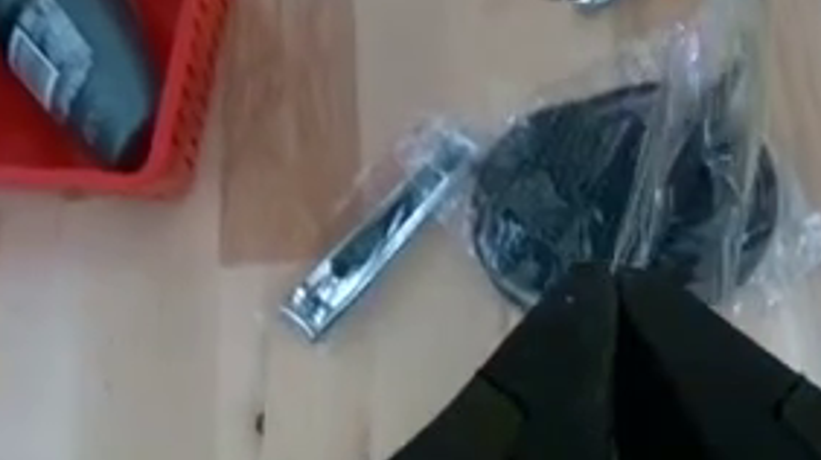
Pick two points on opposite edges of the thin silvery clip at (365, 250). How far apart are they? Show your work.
Actual span ≈ 7.8 cm
Edges: (301, 329), (459, 136)
Span in pixels = √((459 - 301)² + (329 - 136)²) = 249 px
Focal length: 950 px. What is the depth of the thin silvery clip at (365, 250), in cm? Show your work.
Distance from the camera = focal length · actual span / span in pixels = 950 · 7.8 / 249 = 29.8 cm
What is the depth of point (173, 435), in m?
0.28
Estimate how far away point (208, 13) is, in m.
0.29
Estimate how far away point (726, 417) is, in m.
0.07
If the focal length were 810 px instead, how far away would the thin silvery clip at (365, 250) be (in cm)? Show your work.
Distance from the camera = focal length · actual span / span in pixels = 810 · 7.8 / 249 = 25.4 cm
